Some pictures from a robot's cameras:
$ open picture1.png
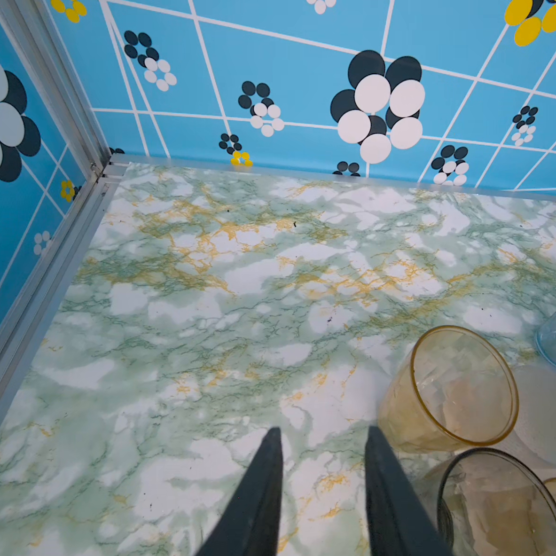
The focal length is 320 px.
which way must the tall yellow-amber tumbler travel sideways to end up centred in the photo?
Left.

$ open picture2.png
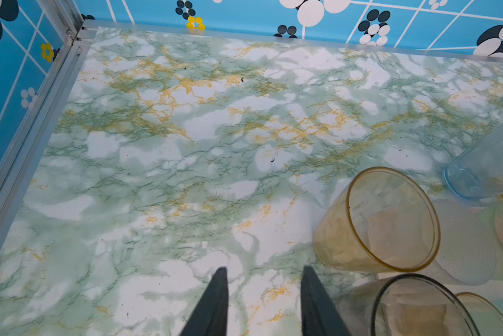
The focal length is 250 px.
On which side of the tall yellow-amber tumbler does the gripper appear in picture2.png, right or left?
Left.

